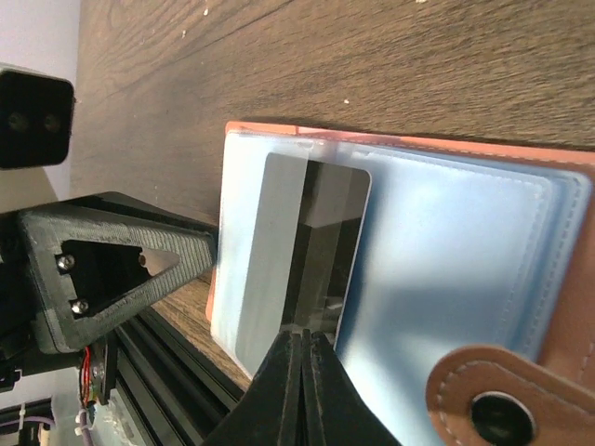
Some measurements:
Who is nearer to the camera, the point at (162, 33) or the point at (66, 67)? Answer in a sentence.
The point at (162, 33) is the nearer one.
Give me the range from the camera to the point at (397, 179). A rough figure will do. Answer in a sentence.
I'd say 97 millimeters.
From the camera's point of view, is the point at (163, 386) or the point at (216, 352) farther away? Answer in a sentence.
The point at (163, 386) is more distant.
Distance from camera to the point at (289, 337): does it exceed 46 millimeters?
yes
